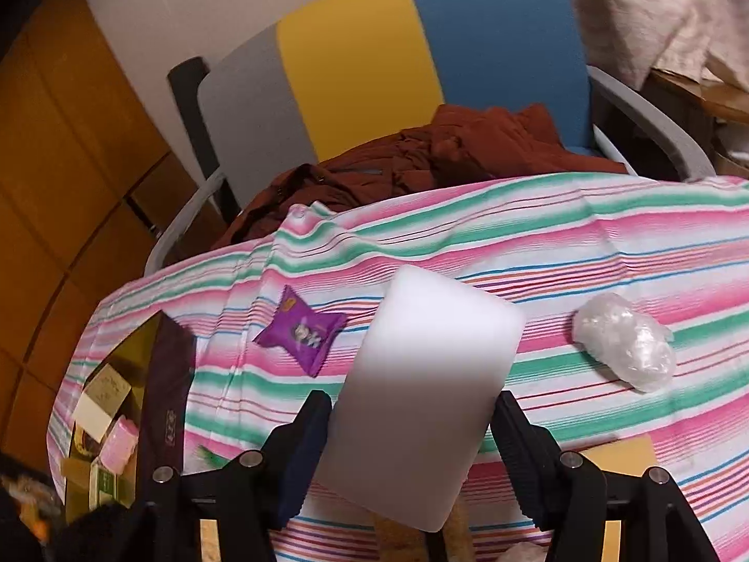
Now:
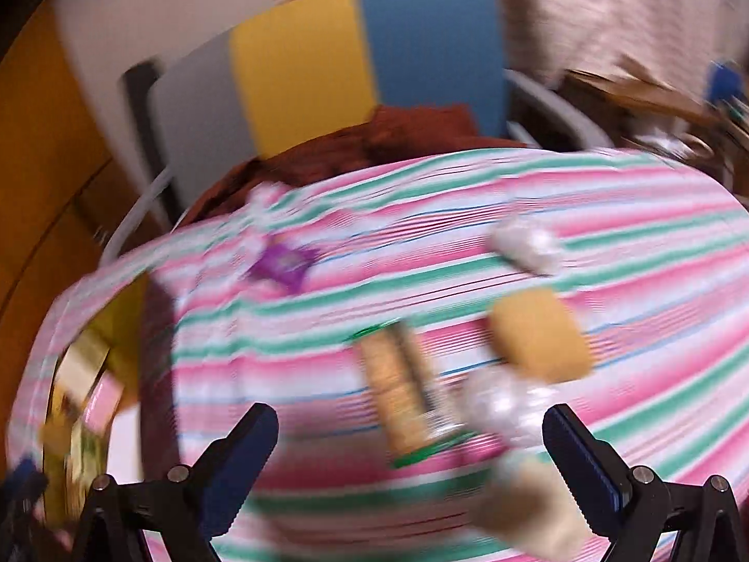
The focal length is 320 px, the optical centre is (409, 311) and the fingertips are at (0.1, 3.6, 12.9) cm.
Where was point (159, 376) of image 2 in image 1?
[170, 434]
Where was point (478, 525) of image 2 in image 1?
out of view
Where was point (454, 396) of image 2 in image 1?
out of view
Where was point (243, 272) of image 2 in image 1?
[256, 333]
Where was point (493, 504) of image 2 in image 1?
out of view
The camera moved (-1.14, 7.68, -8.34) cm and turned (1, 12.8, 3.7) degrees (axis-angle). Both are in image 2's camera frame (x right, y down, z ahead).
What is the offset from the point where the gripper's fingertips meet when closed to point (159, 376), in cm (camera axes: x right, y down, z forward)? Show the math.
Same point in image 1: (170, 434)
Lens distortion: too large to triangulate
Estimated depth ≈ 22.9 cm
Right of the camera ≈ -23.7 cm
Down from the camera ≈ 6.2 cm
Offset = (right, down, depth) - fingertips = (-23.7, 6.2, 22.9) - (0.1, 3.6, 12.9) = (-23.8, 2.6, 10.0) cm
Between the fingers? no
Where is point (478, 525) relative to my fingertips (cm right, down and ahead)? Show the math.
Same point in image 1: out of view, so can't triangulate
Estimated depth ≈ 14.3 cm
Right of the camera ≈ 3.8 cm
Down from the camera ≈ 11.7 cm
Offset = (right, down, depth) - fingertips = (3.8, 11.7, 14.3) - (0.1, 3.6, 12.9) = (3.7, 8.1, 1.4) cm
Between the fingers? no
